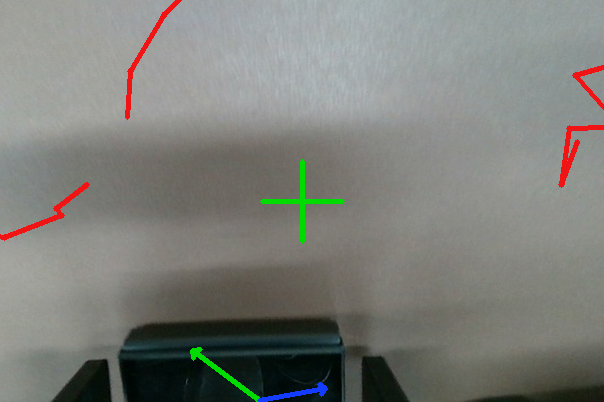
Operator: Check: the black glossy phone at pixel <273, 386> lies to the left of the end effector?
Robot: no
